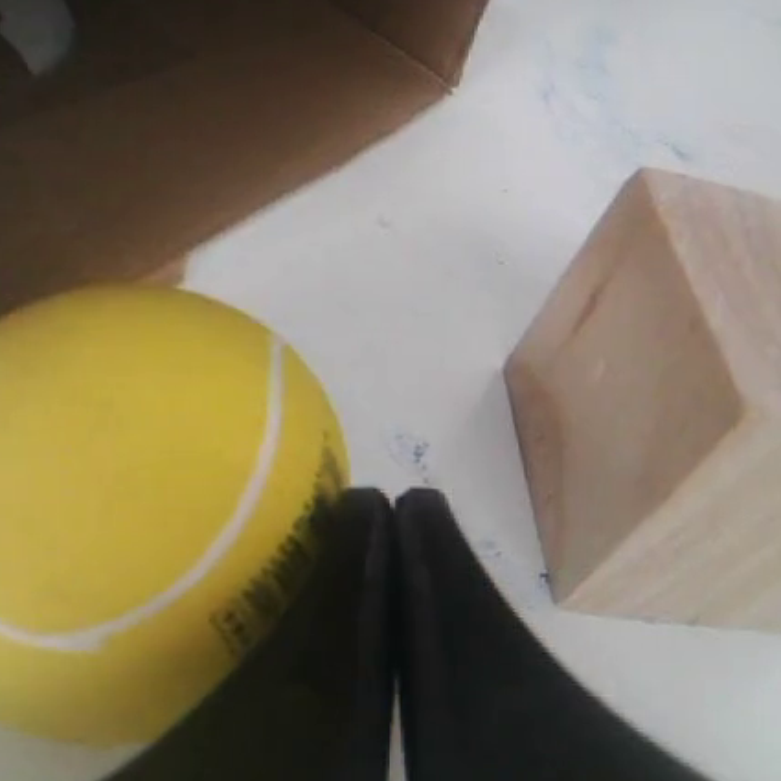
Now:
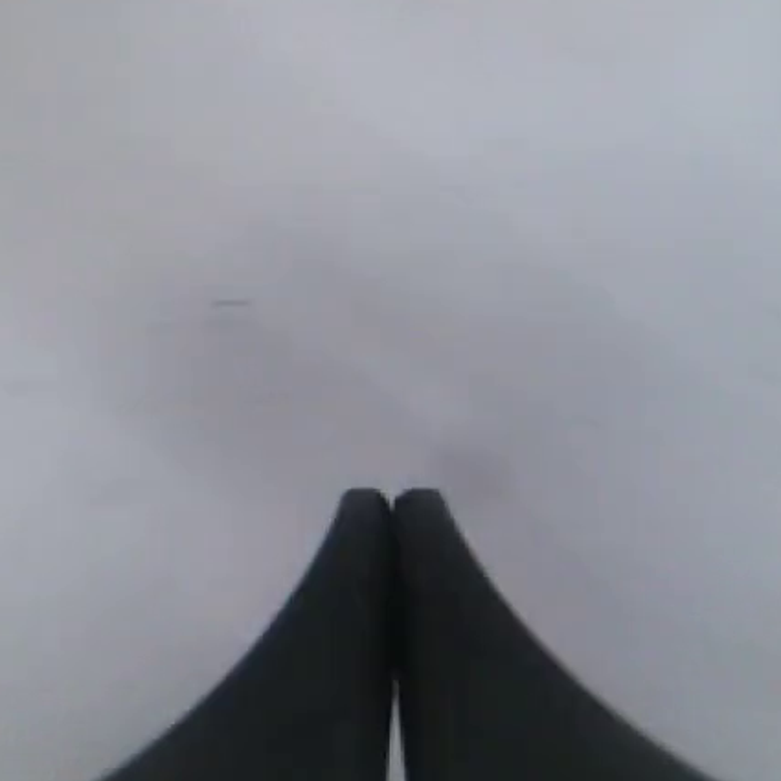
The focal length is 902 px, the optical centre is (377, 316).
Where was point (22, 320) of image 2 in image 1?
out of view
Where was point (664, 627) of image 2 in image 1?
out of view
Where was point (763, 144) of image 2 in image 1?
out of view
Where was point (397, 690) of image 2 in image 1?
on the gripper
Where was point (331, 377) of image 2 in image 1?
out of view
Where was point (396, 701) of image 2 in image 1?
on the gripper
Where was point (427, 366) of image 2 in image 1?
out of view
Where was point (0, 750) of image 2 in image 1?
out of view
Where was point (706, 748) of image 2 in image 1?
out of view
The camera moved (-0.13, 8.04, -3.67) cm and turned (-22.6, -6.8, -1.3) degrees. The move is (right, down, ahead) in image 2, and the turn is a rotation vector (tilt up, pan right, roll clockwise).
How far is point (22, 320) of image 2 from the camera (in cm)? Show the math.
In image 1: out of view, so can't triangulate
Depth ≈ 14.5 cm
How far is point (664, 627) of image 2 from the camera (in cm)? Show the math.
In image 1: out of view, so can't triangulate
Depth ≈ 15.2 cm
